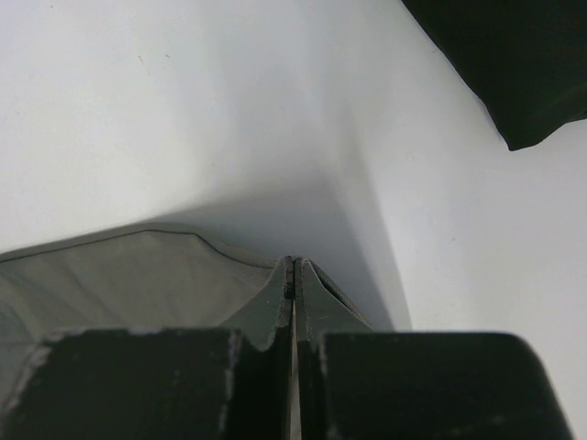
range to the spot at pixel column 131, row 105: 23.9 cm
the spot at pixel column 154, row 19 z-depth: 21.7 cm
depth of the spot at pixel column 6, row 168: 29.3 cm
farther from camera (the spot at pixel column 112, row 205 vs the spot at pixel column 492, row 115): The spot at pixel column 112, row 205
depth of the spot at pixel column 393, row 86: 18.8 cm
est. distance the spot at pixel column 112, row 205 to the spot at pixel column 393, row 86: 21.8 cm
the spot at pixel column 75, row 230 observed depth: 29.3 cm
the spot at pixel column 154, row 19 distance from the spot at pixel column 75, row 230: 17.9 cm
